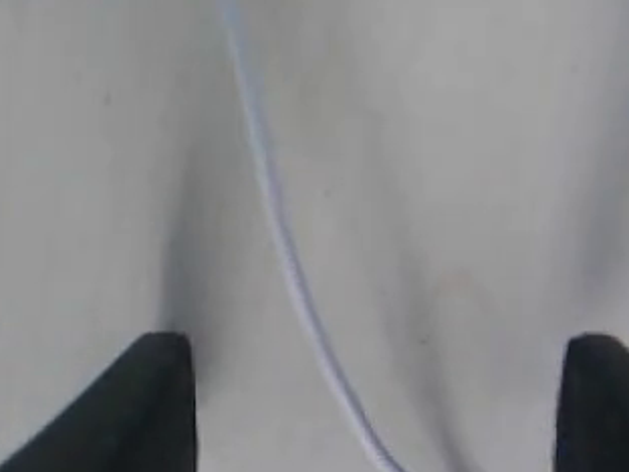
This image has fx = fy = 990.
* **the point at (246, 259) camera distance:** 129 millimetres
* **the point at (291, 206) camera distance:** 127 millimetres
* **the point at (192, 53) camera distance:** 120 millimetres
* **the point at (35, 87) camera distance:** 120 millimetres
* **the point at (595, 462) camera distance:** 105 millimetres
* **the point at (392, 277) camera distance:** 131 millimetres
